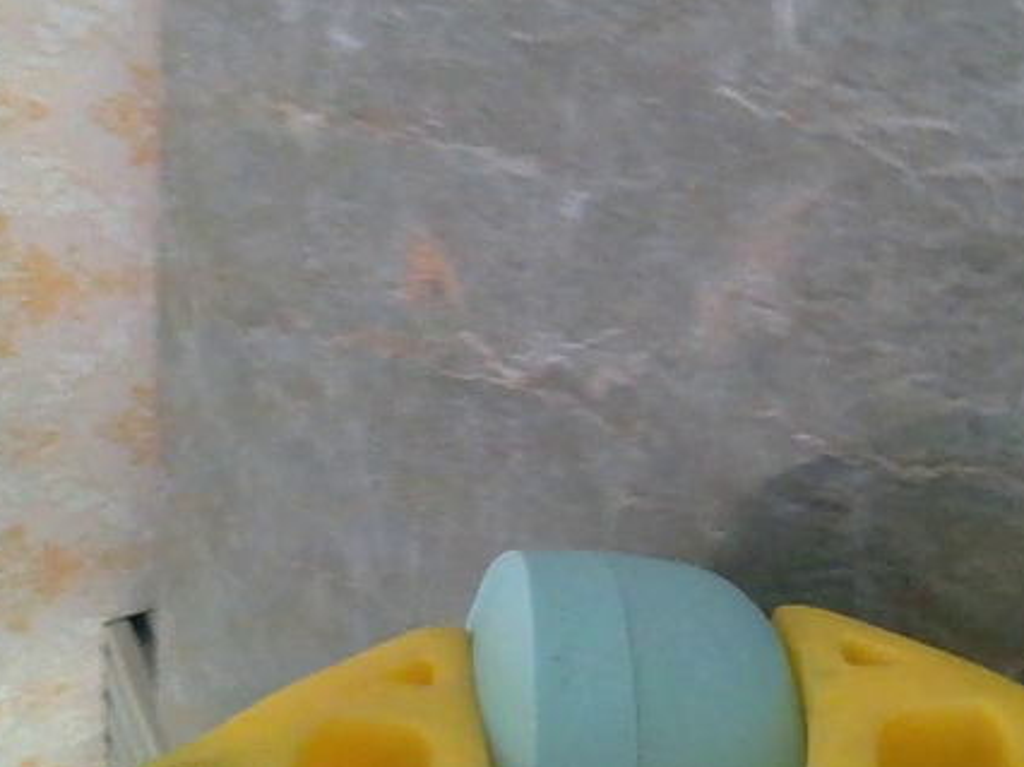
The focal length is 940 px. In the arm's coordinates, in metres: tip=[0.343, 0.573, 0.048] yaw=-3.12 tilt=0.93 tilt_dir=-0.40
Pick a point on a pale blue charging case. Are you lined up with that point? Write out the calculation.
Pale blue charging case: pixel (633, 705)
Where the gripper would land if it went straight down: (792, 608)
Gap right in the picture: about 0.018 m (measured parallel to the ground, though from here the point appears left of the landing spot)
Gap up in the picture: about 0.010 m (measured parallel to the ground, though from here the point appears below the landing spot)
Picture right, in the arm's axes = (cos(yaw), sin(yaw)) = (cos(-3.12), sin(-3.12)) = (-1.000, -0.022)
Picture up, in the arm's axes = (-sin(yaw), cos(yaw)) = (0.022, -1.000)
Move = gap right * picture right + gap up * picture up = 0.018 * (-1.000, -0.022) + 0.010 * (0.022, -1.000) = (-0.018, -0.010) m
New position = tip + move = (0.343, 0.573) + (-0.018, -0.010) = (0.325, 0.563) m
Distance to move = sqrt((-0.018)^2 + (-0.010)^2) = 0.021 m
Lined up (within 0.02 m)? 0.021 >= 0.02, so no
